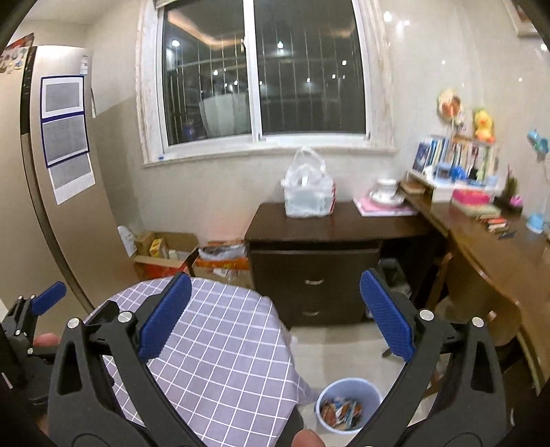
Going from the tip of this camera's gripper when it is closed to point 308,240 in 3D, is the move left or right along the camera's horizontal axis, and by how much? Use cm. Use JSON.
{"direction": "right", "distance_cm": 12.7}

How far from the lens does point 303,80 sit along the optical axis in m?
1.05

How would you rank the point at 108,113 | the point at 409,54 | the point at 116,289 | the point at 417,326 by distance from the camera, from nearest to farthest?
the point at 417,326 → the point at 409,54 → the point at 116,289 → the point at 108,113

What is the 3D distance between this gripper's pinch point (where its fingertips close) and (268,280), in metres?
0.88

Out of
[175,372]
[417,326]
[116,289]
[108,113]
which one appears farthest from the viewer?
[108,113]

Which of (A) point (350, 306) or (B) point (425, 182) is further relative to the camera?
(A) point (350, 306)

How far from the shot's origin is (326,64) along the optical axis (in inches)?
39.19

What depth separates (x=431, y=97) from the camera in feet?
2.84

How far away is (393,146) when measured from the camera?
1.02 metres

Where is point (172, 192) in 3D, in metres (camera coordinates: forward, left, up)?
(1.324, 0.708, 0.133)

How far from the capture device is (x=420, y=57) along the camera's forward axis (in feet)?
2.55

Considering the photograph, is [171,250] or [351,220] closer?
[351,220]

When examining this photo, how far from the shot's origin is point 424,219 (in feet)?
2.94

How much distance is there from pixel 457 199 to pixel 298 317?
3.404 ft

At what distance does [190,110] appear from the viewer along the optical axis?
1.25 meters

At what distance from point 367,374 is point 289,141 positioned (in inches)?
53.20

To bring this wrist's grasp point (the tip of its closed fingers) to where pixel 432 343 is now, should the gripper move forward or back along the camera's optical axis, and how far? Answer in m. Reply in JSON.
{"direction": "back", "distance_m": 0.081}

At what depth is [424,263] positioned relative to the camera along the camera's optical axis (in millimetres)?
903

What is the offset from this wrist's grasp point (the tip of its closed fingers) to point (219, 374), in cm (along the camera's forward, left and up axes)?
(16.9, 10.6, -26.6)

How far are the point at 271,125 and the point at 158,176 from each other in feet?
2.74

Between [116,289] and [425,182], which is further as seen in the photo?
[116,289]

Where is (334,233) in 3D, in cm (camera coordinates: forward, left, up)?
(87.0, -24.7, -9.2)

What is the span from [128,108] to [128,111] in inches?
0.91

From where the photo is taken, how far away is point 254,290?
1002mm

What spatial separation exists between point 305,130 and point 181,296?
48.04 inches

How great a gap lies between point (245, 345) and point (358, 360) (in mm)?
873

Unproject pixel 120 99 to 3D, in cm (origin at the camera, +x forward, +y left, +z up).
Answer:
(107.1, 113.5, 82.2)
